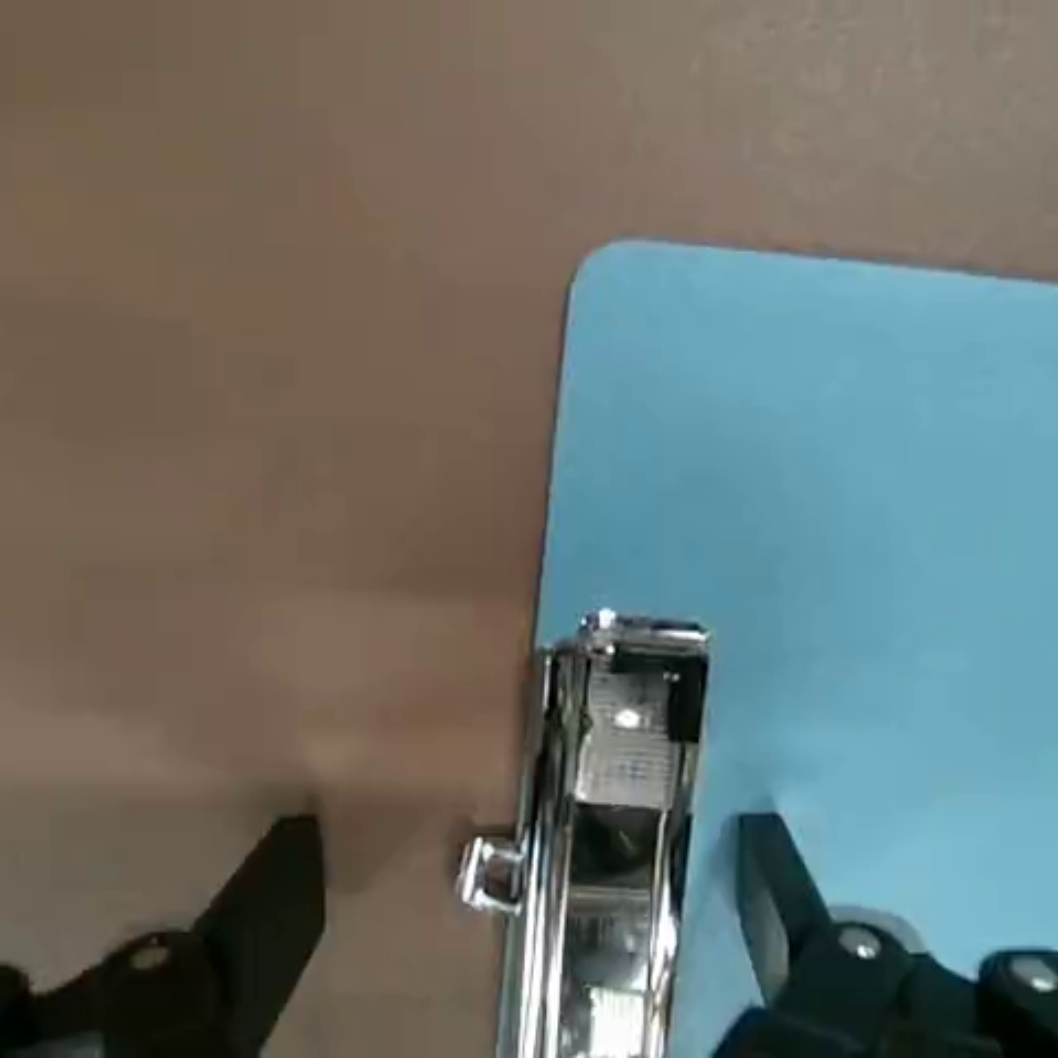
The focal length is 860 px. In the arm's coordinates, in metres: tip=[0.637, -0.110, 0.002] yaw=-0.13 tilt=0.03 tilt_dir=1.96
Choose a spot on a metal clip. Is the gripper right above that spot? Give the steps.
Metal clip: at (587, 880)
Where the gripper would land: (535, 831)
Error right in the image ≈ 0.009 m
Error up in the image ≈ -0.003 m
Image right, in the arm's axes = (cos(yaw), sin(yaw)) = (cos(-0.13), sin(-0.13)) = (0.992, -0.130)
Image up, in the arm's axes = (-sin(yaw), cos(yaw)) = (0.130, 0.992)
Move = error right * image right + error up * image up = 0.009 * (0.992, -0.130) + (-0.003) * (0.130, 0.992) = (0.009, -0.004) m
New position = tip + move = (0.637, -0.110) + (0.009, -0.004) = (0.646, -0.114) m
Distance to move = sqrt(0.009^2 + (-0.004)^2) = 0.010 m
Lined up (within 0.02 m)? 0.010 < 0.02, so yes
